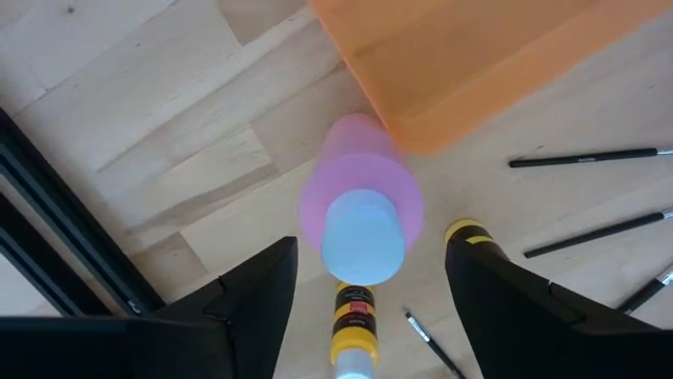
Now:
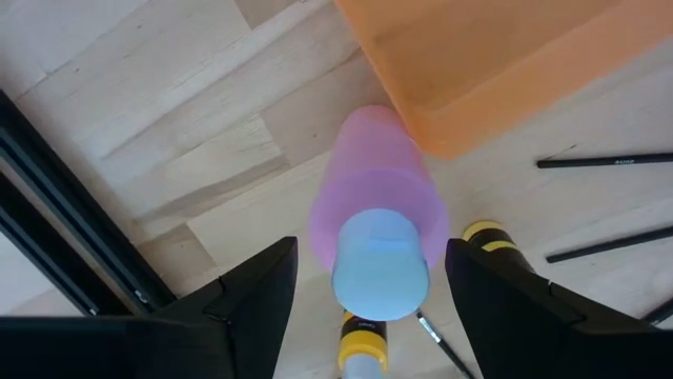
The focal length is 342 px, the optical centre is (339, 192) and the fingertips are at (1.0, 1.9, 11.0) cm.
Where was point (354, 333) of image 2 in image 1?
[345, 329]
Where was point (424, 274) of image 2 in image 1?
[401, 247]
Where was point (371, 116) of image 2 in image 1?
[354, 122]
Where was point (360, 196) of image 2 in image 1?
[345, 180]
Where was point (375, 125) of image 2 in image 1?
[358, 128]
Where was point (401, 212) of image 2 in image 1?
[381, 192]
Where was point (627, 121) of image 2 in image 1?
[586, 122]
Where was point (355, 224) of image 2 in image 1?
[341, 202]
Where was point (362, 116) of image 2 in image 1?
[346, 122]
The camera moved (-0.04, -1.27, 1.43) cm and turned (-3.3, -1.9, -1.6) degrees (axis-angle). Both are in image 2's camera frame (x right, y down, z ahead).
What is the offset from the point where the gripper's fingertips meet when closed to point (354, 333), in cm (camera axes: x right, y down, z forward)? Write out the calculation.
Match in image 1: (345, 329)
Lens distortion: small
With the camera's turn undone = (345, 329) rotated by (3.3, 1.9, 1.6) degrees = (353, 307)
Shift in y = 307 − 333 = -26 px
Pixels from centre = 307 − 192 = 115 px
Depth = (focal length × move down − pixels from centre × move ahead) / shift = (342 × (-1.27) − 115 × 1.43) / (-26) = (-434.34 − 164.45) / (-26) = -598.79 / (-26) = 23.0 cm
Right of the camera = (x − centre x) × depth / focal length = (354 − 339) × 23.0 / 342 = 1.0 cm
Down from the camera = (y − centre y) × depth / focal length = (333 − 192) × 23.0 / 342 = 9.5 cm
From the fingertips = (right, down, depth) − fingertips = (1.0, 9.5, 23.0) − (1.0, 1.9, 11.0) = (0.0, 7.6, 12.0) cm
Is that point where the fingertips would close? no
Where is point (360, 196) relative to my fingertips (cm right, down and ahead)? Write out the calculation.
Match in image 1: (345, 180)
Lens distortion: small
With the camera's turn undone = (345, 180) rotated by (3.3, 1.9, 1.6) degrees = (357, 161)
Shift in y = 161 − 196 = -35 px
Pixels from centre = 161 − 192 = -31 px
Depth = (focal length × move down − pixels from centre × move ahead) / shift = (342 × (-1.27) − (-31) × 1.43) / (-35) = (-434.34 − (-44.33)) / (-35) = -390.01 / (-35) = 11.1 cm
Right of the camera = (x − centre x) × depth / focal length = (360 − 339) × 11.1 / 342 = 0.7 cm
Down from the camera = (y − centre y) × depth / focal length = (196 − 192) × 11.1 / 342 = 0.1 cm
From the fingertips = (right, down, depth) − fingertips = (0.7, 0.1, 11.1) − (1.0, 1.9, 11.0) = (-0.3, -1.8, 0.1) cm
Is that point where the fingertips would close? maybe
